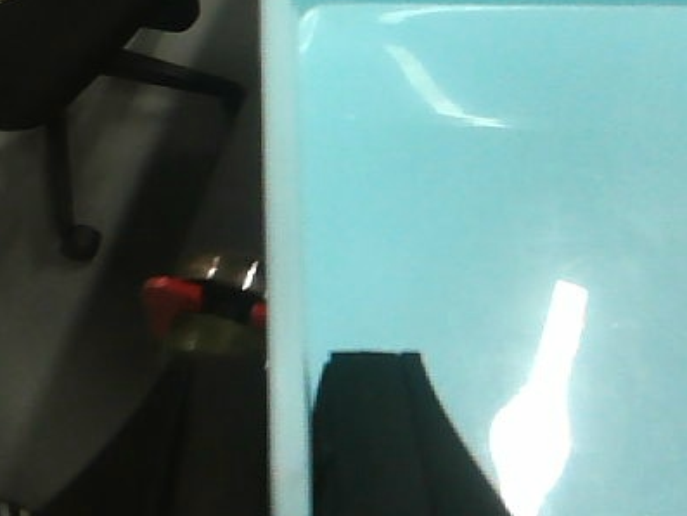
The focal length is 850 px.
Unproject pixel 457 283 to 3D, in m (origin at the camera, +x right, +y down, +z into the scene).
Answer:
(0.028, 0.006, 0.214)

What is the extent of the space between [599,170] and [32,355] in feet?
4.07

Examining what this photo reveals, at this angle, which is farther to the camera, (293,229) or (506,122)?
(506,122)

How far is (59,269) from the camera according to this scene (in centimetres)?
139.0

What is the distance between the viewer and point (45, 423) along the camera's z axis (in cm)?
127.3

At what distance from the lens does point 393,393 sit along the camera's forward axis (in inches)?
4.01

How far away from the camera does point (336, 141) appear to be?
225mm

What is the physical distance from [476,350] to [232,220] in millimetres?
441

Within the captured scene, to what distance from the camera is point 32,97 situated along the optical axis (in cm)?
98.4

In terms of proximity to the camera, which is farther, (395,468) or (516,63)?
(516,63)

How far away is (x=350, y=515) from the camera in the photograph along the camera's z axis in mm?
84

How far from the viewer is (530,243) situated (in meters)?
0.22

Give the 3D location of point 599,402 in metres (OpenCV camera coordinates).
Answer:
(0.059, 0.033, 0.209)

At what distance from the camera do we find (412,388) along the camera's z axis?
0.10 meters

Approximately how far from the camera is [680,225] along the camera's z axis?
0.22 metres

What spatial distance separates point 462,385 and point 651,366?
4.5 cm

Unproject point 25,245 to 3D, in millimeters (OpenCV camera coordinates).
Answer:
(-532, -20, 1409)

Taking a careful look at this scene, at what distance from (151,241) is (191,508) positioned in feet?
4.51

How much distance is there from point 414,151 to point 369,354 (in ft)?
0.40

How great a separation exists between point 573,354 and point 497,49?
0.08 meters

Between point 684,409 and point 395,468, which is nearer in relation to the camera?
point 395,468
